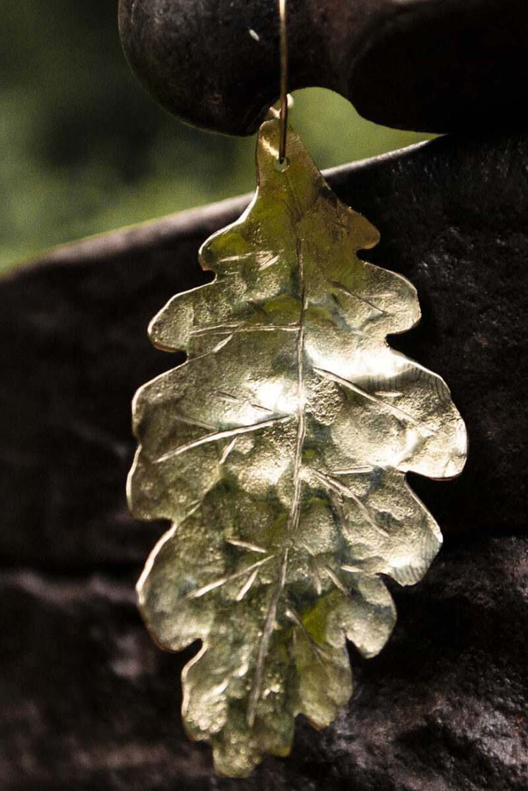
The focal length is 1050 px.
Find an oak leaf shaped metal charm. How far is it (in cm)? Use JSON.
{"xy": [285, 462], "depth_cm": 11.2}
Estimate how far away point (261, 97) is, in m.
0.122
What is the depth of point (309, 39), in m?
0.115
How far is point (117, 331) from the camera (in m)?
0.146
